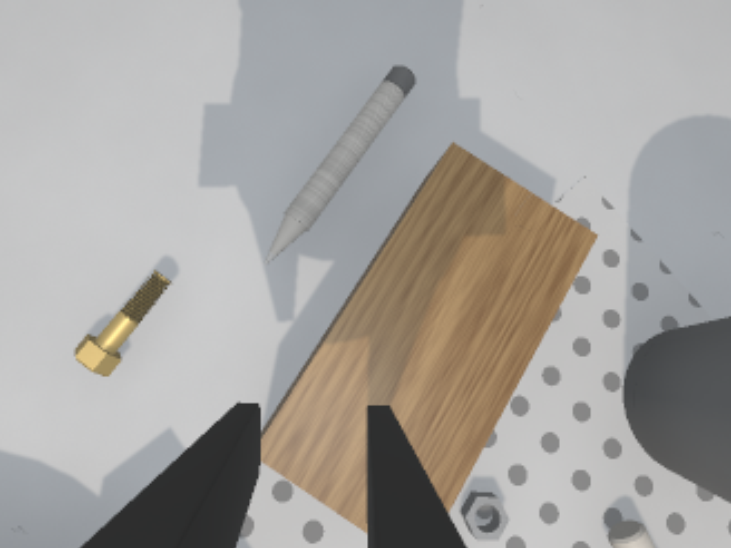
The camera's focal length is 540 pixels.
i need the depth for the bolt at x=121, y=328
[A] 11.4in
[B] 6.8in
B
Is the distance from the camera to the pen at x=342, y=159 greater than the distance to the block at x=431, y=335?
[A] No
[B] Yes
B
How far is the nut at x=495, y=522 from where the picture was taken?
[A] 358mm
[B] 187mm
B
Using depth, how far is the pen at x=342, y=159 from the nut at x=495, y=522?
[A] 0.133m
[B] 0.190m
A
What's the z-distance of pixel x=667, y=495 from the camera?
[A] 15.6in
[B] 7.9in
B
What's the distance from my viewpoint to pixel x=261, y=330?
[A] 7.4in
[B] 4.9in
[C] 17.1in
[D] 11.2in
A
